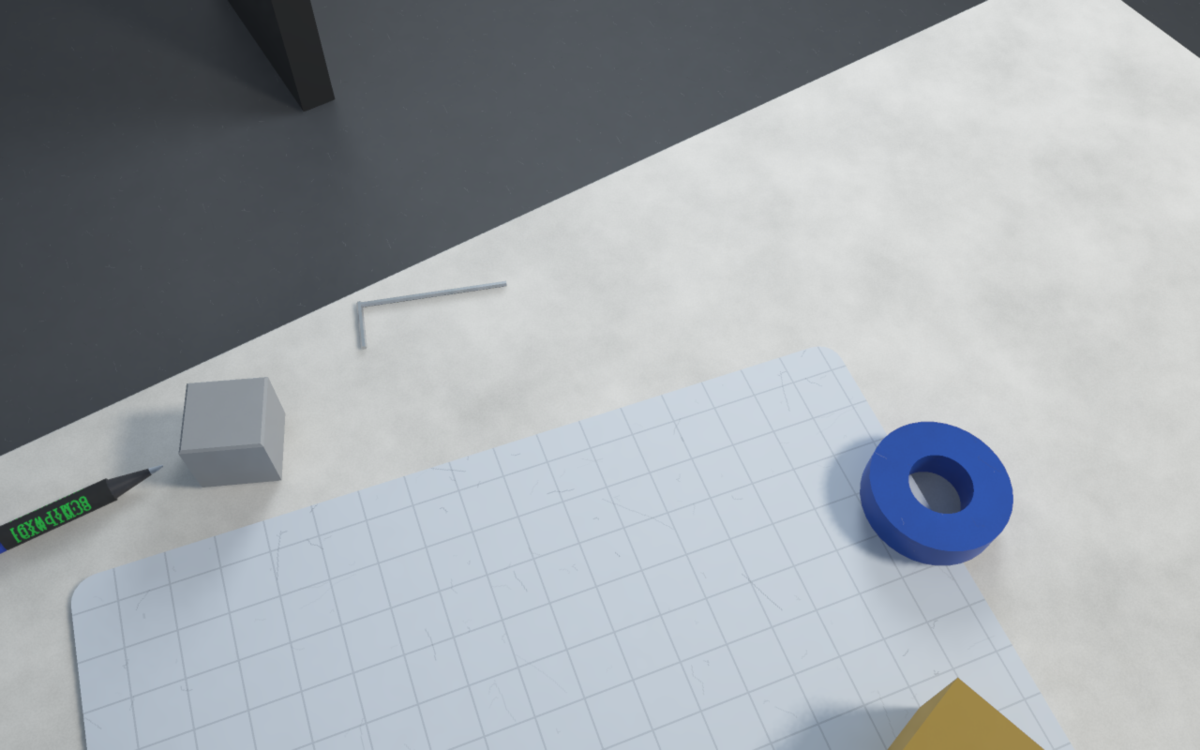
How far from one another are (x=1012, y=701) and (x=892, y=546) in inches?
3.41

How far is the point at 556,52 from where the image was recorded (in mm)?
1895

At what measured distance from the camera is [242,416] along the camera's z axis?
0.478 meters

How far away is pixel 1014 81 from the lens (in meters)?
0.678

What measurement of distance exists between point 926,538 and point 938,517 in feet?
0.044

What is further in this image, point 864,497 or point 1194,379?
point 1194,379

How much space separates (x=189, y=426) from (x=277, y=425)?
0.144 ft

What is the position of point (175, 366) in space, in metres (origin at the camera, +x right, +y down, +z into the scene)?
(-0.639, -0.013, 1.502)

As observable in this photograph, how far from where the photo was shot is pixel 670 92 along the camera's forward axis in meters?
1.848

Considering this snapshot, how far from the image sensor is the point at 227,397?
483 mm

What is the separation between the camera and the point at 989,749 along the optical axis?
0.395 meters

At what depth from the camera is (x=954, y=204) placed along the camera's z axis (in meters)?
0.617

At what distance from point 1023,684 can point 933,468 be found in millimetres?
111

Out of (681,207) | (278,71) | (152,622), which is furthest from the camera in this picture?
(278,71)

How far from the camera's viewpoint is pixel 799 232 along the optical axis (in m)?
0.601

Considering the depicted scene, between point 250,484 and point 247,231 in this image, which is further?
point 247,231

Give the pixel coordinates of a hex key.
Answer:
[414, 297]

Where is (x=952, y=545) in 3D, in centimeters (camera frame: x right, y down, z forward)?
(16.8, 8.1, 47.4)
